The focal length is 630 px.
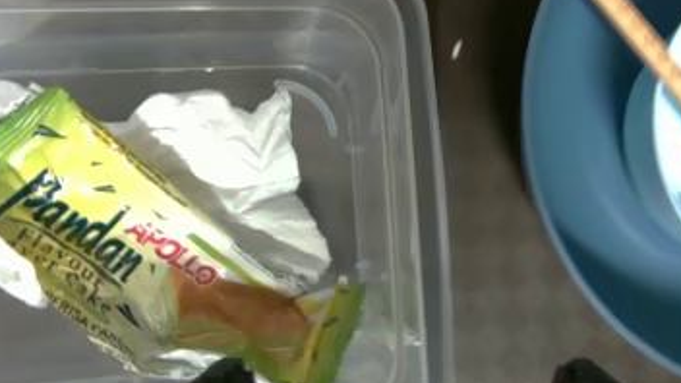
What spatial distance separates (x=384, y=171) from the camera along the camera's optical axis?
0.800 ft

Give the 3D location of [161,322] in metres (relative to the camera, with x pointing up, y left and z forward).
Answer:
(-0.040, 0.054, 0.199)

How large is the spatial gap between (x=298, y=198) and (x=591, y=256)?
0.115 m

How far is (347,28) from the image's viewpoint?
0.239 meters

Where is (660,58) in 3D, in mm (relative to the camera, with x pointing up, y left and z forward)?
(44, -107, 198)

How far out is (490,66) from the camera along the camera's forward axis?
25.6cm

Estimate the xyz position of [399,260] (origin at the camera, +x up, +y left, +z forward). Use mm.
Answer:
(-26, -23, 242)

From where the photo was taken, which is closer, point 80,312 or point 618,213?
point 80,312

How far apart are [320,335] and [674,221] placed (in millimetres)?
134

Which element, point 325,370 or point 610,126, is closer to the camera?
point 325,370

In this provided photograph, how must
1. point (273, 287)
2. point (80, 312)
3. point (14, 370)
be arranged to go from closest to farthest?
point (80, 312)
point (273, 287)
point (14, 370)

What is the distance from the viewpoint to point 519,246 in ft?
0.834

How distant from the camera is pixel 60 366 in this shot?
24.1 centimetres

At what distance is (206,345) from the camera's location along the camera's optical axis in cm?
20.0

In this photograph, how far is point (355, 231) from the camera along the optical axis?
0.794 feet

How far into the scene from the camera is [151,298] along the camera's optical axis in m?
0.199

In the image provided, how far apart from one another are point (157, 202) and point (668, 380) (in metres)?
0.217

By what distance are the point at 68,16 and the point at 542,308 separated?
0.677ft

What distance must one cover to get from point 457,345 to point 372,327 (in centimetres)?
3.8

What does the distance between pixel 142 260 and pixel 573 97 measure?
0.570 feet

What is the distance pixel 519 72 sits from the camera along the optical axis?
0.842 ft

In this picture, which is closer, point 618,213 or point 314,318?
point 314,318

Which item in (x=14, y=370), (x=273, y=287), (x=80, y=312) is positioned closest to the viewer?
(x=80, y=312)
